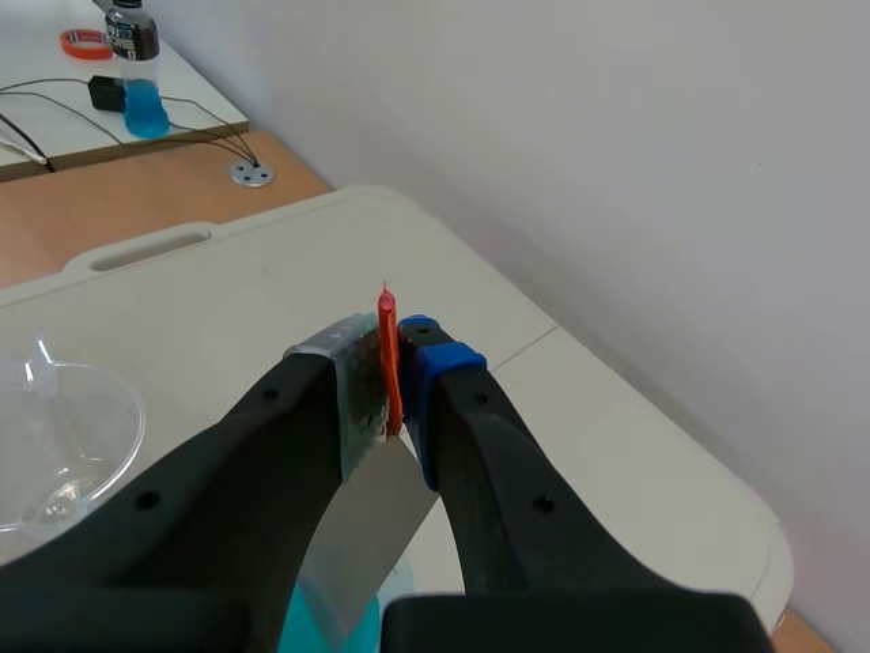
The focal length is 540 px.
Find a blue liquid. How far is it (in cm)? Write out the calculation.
Pixel: (146, 119)
Opposite edges: (146, 80), (146, 138)
Size in pixels = 138 − 80 = 58 px
Real size ≈ 9.1 cm
Distance = focal length × real size ÷ size in pixels = 540 × 9.1 ÷ 58 = 84.7 cm
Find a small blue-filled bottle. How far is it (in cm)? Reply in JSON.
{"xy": [131, 26], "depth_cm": 76.8}
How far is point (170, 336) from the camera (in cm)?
41.4
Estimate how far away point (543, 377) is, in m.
0.481
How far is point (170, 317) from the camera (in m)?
0.424
